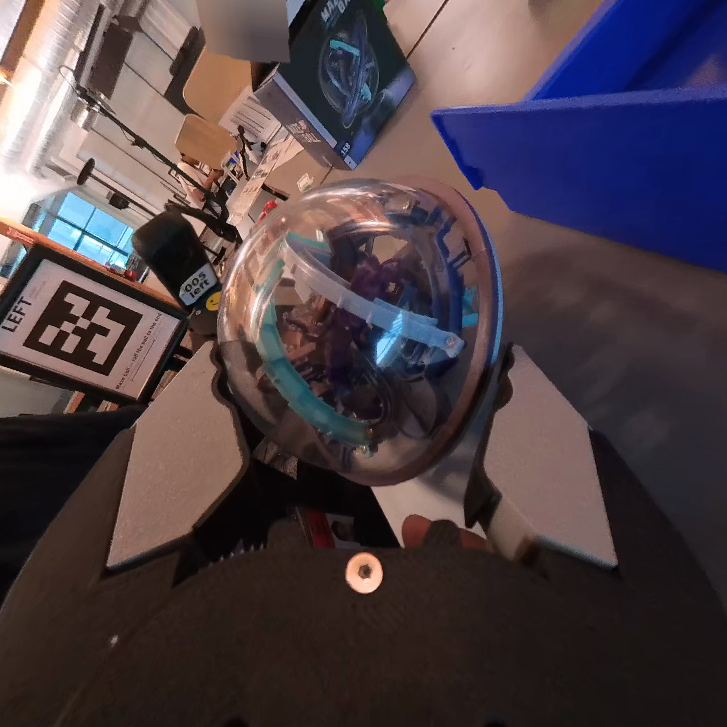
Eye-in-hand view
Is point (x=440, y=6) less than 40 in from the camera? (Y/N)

Y

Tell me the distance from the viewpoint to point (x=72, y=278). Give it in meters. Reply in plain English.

Point (x=72, y=278) appears at a camera distance of 0.632 m.

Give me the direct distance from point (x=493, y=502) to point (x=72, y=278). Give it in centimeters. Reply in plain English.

Straight-line distance, point (x=493, y=502) to point (x=72, y=278): 87.2 cm.

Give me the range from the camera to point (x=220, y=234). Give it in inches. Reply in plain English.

In this image, the depth of point (x=220, y=234) is roughly 132.4 in.

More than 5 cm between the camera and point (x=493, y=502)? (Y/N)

Y

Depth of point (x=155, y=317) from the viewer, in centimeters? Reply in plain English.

The camera sees point (x=155, y=317) at a depth of 69.2 cm.

